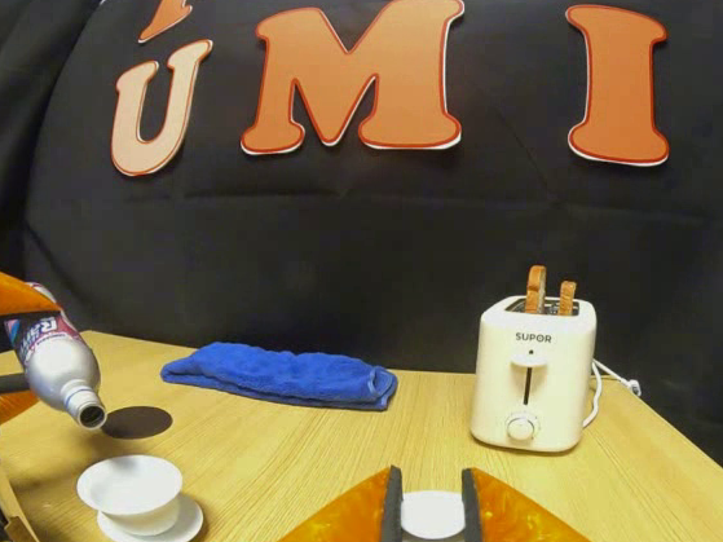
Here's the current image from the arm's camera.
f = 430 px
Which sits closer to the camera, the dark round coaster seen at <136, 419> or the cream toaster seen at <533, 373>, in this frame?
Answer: The cream toaster
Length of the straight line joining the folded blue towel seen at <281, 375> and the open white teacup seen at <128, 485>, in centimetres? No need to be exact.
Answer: 37 cm
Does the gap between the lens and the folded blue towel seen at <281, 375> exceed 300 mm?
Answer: Yes
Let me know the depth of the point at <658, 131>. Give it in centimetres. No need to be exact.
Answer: 43 cm
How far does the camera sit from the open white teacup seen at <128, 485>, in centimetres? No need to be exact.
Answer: 23 cm
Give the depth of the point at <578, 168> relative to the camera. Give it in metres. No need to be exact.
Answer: 0.50 m
